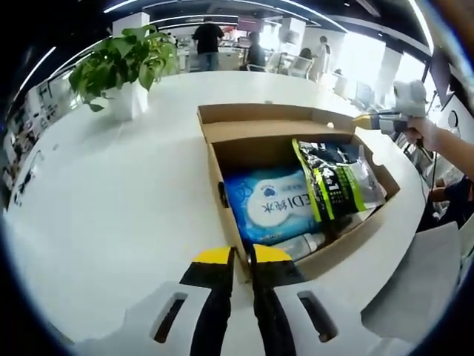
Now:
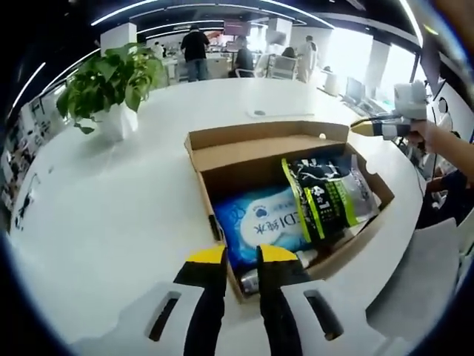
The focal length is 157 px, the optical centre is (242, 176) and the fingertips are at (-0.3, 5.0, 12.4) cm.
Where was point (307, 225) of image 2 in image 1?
[317, 204]
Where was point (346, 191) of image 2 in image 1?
[354, 177]
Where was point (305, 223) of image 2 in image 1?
[315, 202]
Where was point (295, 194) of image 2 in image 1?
[306, 174]
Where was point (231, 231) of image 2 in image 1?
[238, 209]
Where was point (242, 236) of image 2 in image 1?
[249, 215]
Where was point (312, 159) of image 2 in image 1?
[322, 143]
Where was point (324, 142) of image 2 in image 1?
[332, 130]
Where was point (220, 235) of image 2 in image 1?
[228, 204]
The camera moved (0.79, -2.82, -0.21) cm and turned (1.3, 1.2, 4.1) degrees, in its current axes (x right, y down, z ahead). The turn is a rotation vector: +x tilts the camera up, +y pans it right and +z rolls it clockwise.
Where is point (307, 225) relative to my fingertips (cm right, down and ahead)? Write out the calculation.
Match in image 1: (317, 204)
Lens distortion: too large to triangulate
Estimated depth ≈ 16.9 cm
Right of the camera ≈ 7.7 cm
Down from the camera ≈ 5.8 cm
From the fingertips = (right, down, depth) − fingertips = (7.7, 5.8, 16.9) − (-0.3, 5.0, 12.4) = (8.0, 0.8, 4.5) cm
Between the fingers? no
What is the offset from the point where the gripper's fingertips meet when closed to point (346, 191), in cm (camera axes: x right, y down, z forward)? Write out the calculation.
Match in image 1: (354, 177)
Lens distortion: too large to triangulate
Estimated depth ≈ 19.7 cm
Right of the camera ≈ 15.7 cm
Down from the camera ≈ 2.2 cm
From the fingertips = (right, down, depth) − fingertips = (15.7, 2.2, 19.7) − (-0.3, 5.0, 12.4) = (16.0, -2.8, 7.3) cm
Between the fingers? no
